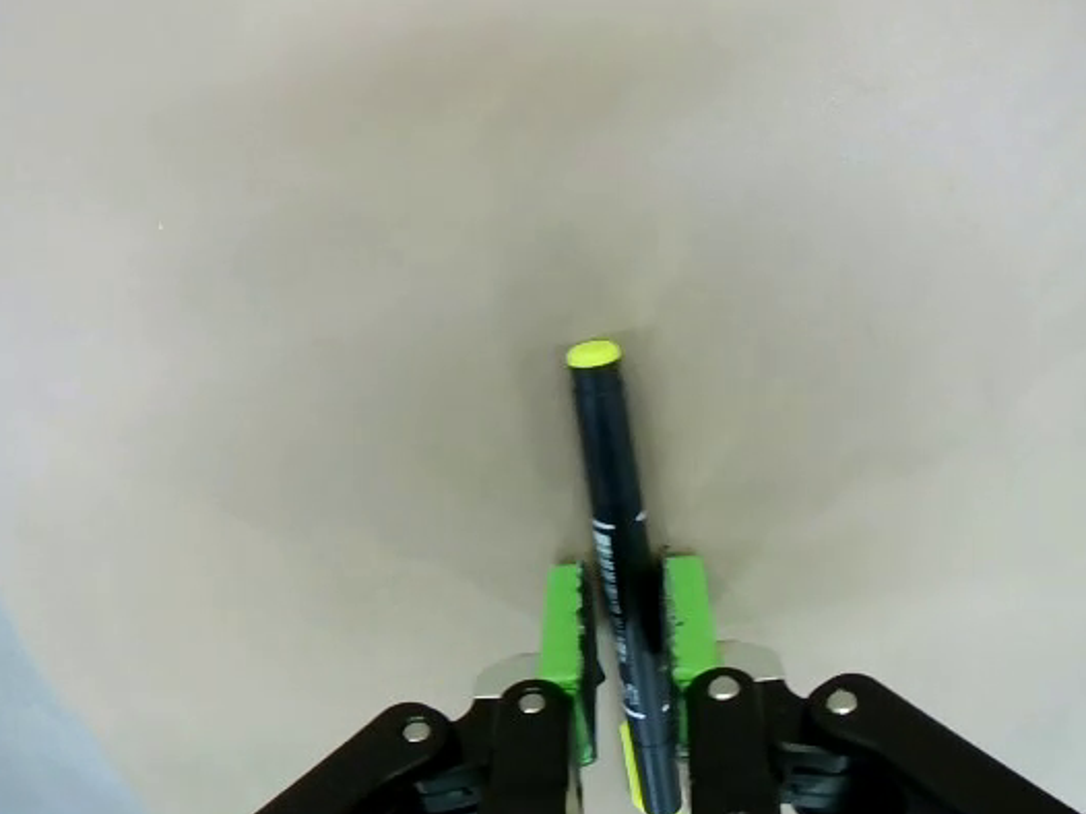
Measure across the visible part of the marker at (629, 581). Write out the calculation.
Actual size ≈ 1.2 cm
Edges: (604, 585), (659, 577)
Size in pixels = √((659 - 604)² + (585 - 577)²) = 56 px
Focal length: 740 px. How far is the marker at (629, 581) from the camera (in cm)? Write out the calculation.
Distance from the camera = focal length × actual size / size in pixels = 740 × 1.2 / 56 = 15.9 cm
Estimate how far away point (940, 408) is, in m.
0.142
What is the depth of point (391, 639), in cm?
17.3
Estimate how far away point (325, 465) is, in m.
0.155
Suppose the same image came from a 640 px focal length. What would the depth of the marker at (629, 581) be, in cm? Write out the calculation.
Distance from the camera = focal length × actual size / size in pixels = 640 × 1.2 / 56 = 13.7 cm
